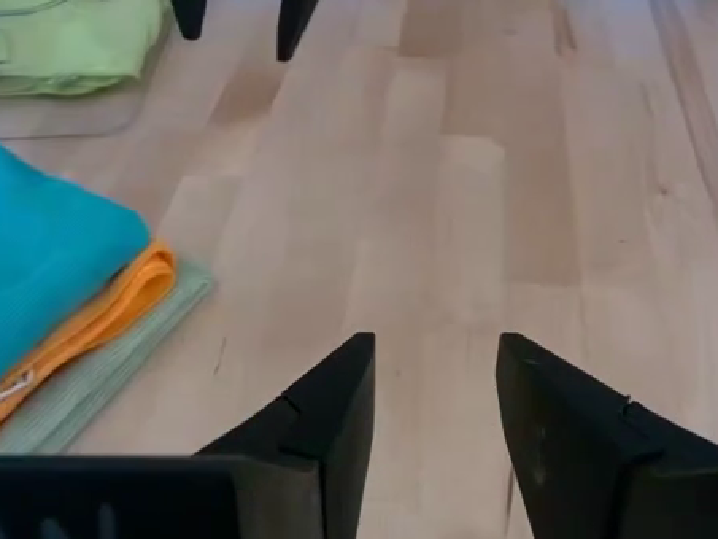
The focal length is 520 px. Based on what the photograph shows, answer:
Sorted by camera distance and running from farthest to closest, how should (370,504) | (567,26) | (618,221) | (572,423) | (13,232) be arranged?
(567,26) > (618,221) > (13,232) > (370,504) > (572,423)

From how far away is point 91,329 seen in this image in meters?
0.275

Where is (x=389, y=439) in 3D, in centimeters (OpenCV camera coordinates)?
(1.7, 8.9, 26.8)

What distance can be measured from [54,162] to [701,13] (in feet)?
1.940

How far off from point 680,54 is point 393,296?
0.355 m

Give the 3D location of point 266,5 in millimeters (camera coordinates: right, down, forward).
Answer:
(-94, -270, 533)

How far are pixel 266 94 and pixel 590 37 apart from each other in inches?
11.79

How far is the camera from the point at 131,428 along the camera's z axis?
0.286 metres

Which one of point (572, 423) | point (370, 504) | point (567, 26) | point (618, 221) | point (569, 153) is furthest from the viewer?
point (567, 26)

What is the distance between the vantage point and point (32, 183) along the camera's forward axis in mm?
317

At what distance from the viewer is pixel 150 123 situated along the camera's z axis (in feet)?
1.434

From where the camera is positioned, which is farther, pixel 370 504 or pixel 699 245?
pixel 699 245

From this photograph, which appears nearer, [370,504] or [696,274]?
[370,504]

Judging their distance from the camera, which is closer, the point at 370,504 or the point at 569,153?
the point at 370,504

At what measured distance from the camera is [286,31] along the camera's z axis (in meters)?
0.225

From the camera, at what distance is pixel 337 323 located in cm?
31.1

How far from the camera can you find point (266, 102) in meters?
0.440

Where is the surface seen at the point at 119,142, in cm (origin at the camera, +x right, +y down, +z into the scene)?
(-19.2, -10.2, 42.6)

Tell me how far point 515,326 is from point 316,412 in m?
0.248

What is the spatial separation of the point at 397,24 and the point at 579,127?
0.210 metres

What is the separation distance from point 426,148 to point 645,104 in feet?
0.607

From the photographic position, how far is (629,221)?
0.334 meters

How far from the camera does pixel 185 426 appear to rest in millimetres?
284
